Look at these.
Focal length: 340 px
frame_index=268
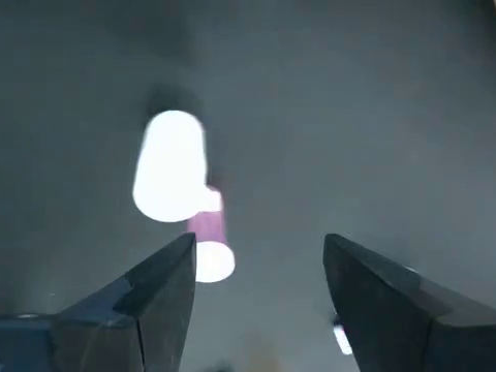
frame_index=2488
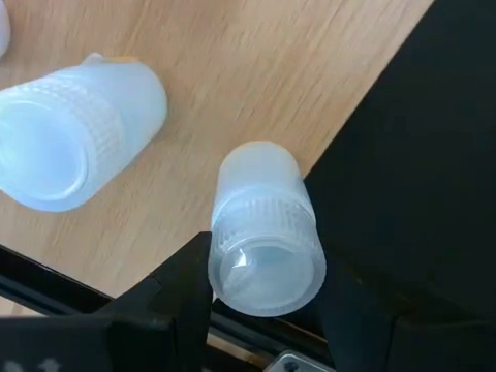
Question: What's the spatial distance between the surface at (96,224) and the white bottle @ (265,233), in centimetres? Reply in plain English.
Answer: roughly 10.9 centimeters

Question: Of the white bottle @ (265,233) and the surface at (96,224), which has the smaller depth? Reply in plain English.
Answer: The white bottle @ (265,233), it seems.

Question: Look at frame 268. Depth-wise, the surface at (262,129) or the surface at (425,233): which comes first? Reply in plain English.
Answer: The surface at (262,129) sits closer.

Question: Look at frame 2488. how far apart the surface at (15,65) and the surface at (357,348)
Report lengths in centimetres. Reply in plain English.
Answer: Roughly 15.3 centimeters.

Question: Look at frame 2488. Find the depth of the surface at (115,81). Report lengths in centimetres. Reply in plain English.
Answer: About 9.5 centimeters from the camera.

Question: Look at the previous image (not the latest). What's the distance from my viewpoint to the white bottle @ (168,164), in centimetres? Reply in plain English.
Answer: I'd estimate 15.9 centimeters.

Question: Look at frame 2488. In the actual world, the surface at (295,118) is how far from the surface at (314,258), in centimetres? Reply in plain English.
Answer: About 6.7 centimeters, straight-line.

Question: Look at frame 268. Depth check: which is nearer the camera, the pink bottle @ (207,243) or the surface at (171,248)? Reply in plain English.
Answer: Going with the surface at (171,248).

